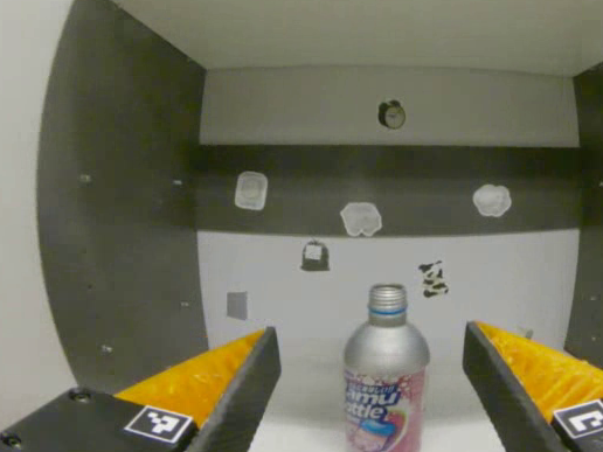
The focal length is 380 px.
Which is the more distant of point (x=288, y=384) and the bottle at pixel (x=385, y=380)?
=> point (x=288, y=384)
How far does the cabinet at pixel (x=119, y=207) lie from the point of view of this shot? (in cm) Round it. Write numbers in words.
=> twenty-nine centimetres
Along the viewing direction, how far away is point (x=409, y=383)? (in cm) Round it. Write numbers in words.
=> twenty-three centimetres
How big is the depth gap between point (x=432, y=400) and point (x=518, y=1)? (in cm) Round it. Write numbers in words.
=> eighteen centimetres
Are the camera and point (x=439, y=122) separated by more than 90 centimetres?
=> nope
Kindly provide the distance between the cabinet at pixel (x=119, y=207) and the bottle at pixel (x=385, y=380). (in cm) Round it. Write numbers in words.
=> twenty-five centimetres
